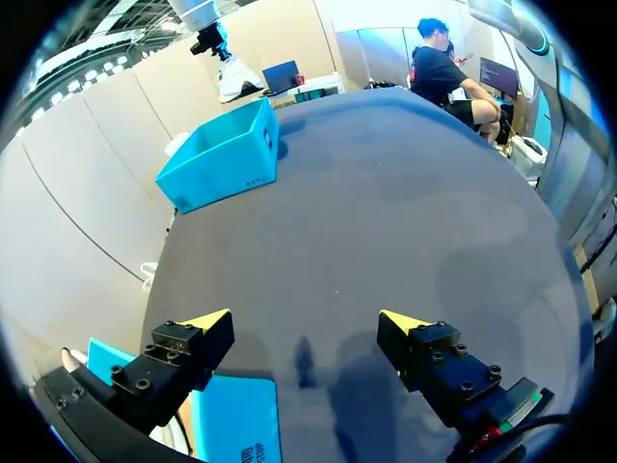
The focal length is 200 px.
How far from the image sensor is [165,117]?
166.6 centimetres

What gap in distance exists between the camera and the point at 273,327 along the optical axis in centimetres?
26.5

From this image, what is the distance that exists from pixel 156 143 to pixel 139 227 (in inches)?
40.85

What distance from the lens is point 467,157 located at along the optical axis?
0.362 m

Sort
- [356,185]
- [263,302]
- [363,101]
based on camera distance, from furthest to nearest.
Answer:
1. [363,101]
2. [356,185]
3. [263,302]

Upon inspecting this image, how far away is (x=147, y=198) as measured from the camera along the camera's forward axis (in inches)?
59.21

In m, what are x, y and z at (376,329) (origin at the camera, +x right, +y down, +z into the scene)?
(0.088, 0.117, 0.228)

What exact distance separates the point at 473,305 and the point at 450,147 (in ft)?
1.353

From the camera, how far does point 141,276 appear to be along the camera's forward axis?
3.993 ft

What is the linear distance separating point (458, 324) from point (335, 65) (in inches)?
95.69

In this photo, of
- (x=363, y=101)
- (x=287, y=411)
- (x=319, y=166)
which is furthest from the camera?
(x=363, y=101)

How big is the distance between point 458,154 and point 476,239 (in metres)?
0.265

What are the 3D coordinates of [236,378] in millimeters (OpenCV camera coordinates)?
(-97, 197, 220)

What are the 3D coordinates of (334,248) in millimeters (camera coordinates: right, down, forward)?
(43, 19, 318)

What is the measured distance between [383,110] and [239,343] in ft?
2.628

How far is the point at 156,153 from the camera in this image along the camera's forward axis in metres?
1.659

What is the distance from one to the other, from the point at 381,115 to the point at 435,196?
1.394 feet

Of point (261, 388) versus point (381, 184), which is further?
point (381, 184)

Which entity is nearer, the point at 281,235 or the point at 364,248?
the point at 364,248

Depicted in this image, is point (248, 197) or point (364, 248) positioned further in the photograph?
point (248, 197)

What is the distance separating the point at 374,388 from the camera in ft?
0.599

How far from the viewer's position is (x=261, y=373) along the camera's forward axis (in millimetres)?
226

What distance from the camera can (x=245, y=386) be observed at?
21.0 centimetres
